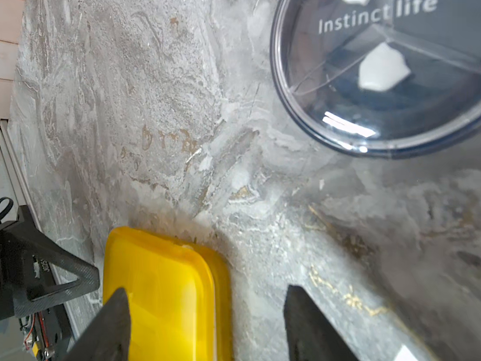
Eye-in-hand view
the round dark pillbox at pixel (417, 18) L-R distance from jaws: 58 mm right
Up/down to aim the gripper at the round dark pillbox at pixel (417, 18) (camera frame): up
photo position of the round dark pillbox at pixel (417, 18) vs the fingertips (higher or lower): higher
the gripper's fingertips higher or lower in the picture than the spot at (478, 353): higher
